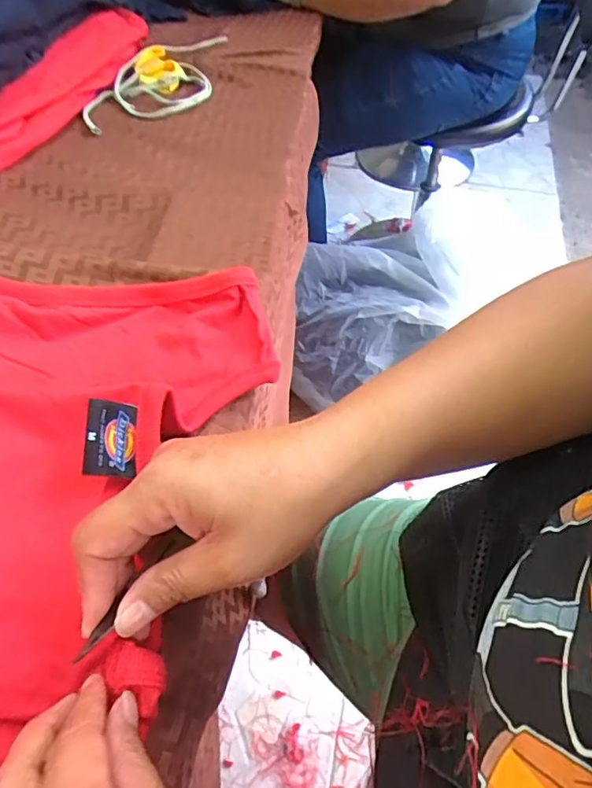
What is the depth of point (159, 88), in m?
0.641
